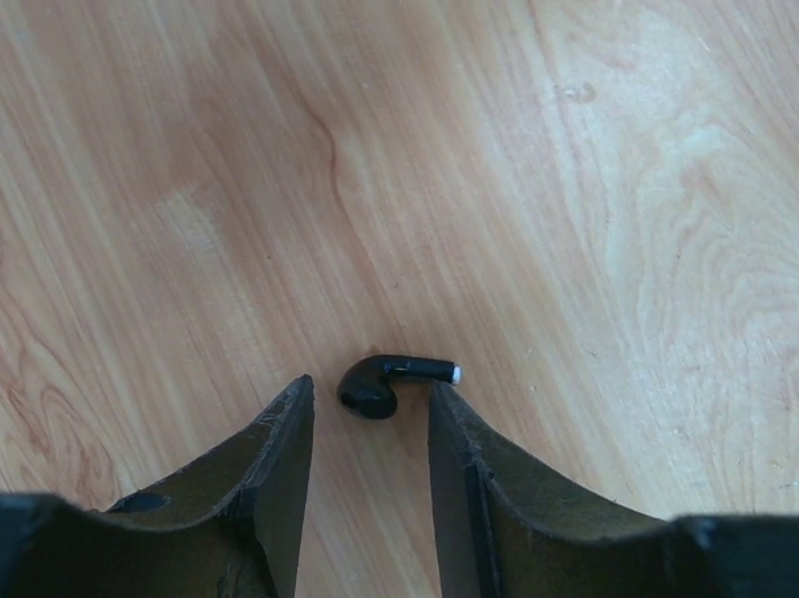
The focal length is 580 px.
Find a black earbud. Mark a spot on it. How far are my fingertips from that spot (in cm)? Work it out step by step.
Where the fingertips would meet: pixel (371, 391), depth ≈ 14.9 cm
Black earbud: pixel (368, 397), depth ≈ 15.1 cm
Forward = object depth - fingertip depth = 15.1 - 14.9 = 0.2 cm
Right of the fingertips ≈ -0.1 cm
Down from the fingertips ≈ 0.2 cm
Straight-line distance = √(forward² + right² + down²) = √(0.2² + (-0.1)² + 0.2²) = 0.3 cm
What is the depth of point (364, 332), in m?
0.15
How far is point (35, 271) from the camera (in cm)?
17.5
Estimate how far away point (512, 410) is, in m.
0.15
